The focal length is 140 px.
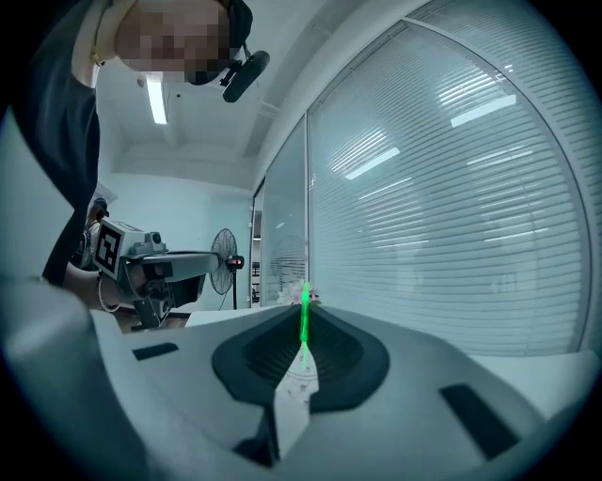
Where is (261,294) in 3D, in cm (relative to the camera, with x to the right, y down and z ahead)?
(-50.9, 71.3, 169.4)

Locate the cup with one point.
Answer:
[302, 382]

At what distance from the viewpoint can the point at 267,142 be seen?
211.8 cm

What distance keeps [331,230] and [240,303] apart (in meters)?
2.402

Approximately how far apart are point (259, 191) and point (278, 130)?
110.9cm

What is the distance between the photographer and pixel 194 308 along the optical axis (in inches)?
75.32

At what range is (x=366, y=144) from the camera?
561 millimetres

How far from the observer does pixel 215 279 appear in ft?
4.638

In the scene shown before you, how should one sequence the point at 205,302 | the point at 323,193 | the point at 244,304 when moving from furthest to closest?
the point at 244,304, the point at 205,302, the point at 323,193

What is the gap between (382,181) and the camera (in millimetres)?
500

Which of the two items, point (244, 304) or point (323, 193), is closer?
point (323, 193)

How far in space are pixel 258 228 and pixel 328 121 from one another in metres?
2.158

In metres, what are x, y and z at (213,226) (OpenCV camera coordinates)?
(-1.561, -0.205, 2.277)

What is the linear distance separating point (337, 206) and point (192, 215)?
2556 millimetres

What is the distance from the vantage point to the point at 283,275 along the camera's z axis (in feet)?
3.858

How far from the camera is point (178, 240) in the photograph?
1.972 metres

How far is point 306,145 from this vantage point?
1.011 metres

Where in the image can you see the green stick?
(304, 323)

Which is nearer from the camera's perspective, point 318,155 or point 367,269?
point 367,269
